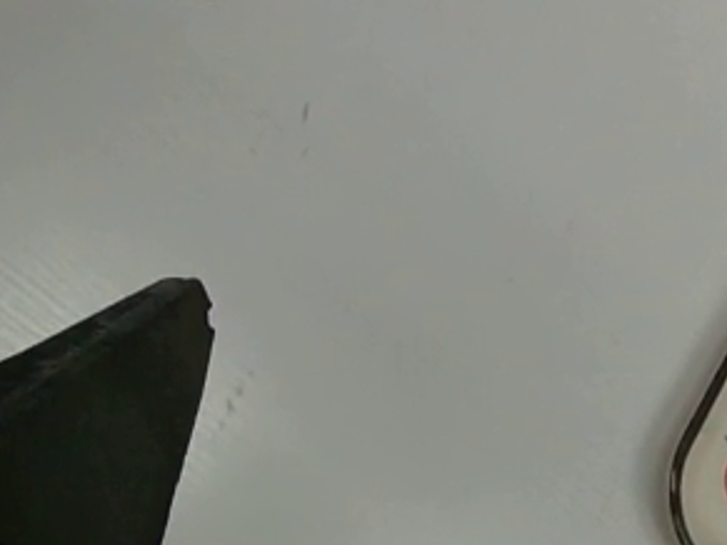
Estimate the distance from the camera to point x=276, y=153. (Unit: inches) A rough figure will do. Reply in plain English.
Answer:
Point x=276, y=153 is at a depth of 17 in.
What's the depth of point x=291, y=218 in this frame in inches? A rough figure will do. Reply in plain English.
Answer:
The picture puts point x=291, y=218 at a depth of 17 in.
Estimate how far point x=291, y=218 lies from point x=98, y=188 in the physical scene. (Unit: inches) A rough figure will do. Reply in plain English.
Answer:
A string stretched from point x=98, y=188 to point x=291, y=218 would measure 3 in.
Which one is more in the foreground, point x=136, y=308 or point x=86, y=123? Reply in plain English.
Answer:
Out of point x=136, y=308 and point x=86, y=123, closest to the camera is point x=136, y=308.
